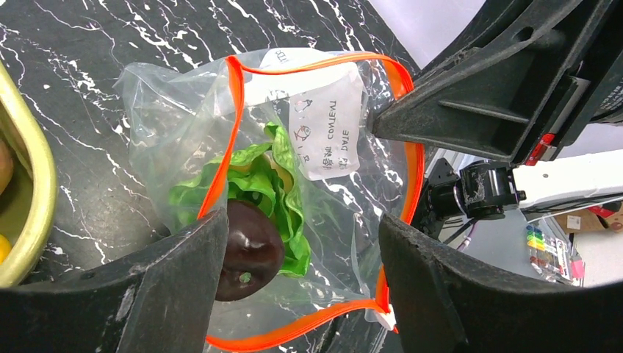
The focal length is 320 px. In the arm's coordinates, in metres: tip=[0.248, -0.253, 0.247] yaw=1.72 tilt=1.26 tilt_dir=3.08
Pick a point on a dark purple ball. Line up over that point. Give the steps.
Dark purple ball: pixel (251, 250)
Going straight down, the gripper lands at: (250, 235)
Gap right in the image: about 0.002 m
Gap up in the image: about -0.009 m
Image right, in the arm's axes = (cos(yaw), sin(yaw)) = (cos(1.72), sin(1.72)) = (-0.149, 0.989)
Image up, in the arm's axes = (-sin(yaw), cos(yaw)) = (-0.989, -0.149)
Move = gap right * image right + gap up * image up = 0.002 * (-0.149, 0.989) + (-0.009) * (-0.989, -0.149) = (0.009, 0.003) m
New position = tip + move = (0.248, -0.253) + (0.009, 0.003) = (0.257, -0.250) m
Length of the move = sqrt(0.009^2 + 0.003^2) = 0.009 m
Lined up before the move (within 0.02 m)? 0.009 < 0.02, so yes
